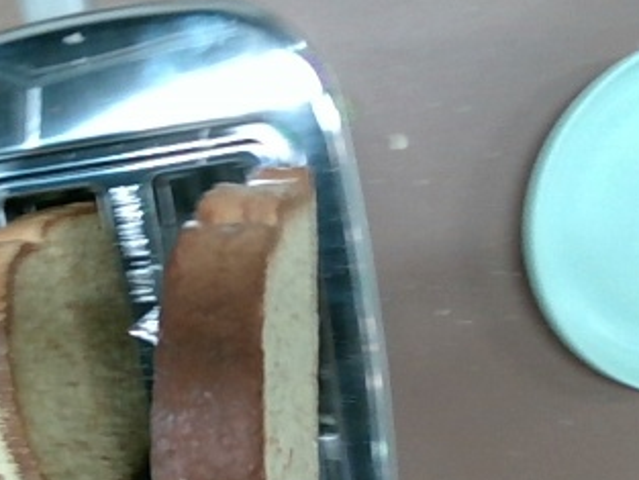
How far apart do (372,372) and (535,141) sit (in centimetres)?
22.5

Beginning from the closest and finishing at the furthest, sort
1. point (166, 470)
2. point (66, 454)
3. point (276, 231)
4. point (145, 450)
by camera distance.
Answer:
point (166, 470), point (276, 231), point (66, 454), point (145, 450)

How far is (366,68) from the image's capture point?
0.450 metres

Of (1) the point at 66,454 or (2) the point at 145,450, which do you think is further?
(2) the point at 145,450

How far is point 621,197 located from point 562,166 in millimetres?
42

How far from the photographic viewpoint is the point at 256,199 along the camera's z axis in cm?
16.5

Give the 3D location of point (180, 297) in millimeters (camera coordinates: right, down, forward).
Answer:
(-24, 10, 138)

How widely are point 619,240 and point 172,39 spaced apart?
11.73 inches

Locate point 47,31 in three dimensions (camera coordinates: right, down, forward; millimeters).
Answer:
(-90, -68, 264)

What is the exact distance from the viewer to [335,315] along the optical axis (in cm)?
27.9

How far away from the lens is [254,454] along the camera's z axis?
132 mm

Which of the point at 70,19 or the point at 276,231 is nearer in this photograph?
the point at 276,231

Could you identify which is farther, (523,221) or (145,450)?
(523,221)

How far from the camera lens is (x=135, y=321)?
0.281 metres

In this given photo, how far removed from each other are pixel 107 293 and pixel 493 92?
25.8cm

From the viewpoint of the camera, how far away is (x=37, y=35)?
0.264 meters

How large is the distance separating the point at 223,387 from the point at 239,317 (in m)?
0.012

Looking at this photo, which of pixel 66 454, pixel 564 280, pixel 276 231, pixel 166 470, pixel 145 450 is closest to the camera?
pixel 166 470

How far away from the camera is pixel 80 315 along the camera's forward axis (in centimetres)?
27.5

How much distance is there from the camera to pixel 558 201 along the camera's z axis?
447mm

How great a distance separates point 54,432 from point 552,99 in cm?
32.9

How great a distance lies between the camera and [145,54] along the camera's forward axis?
10.40 inches

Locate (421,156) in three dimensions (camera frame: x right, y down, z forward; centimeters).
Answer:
(5.7, -4.6, 45.6)
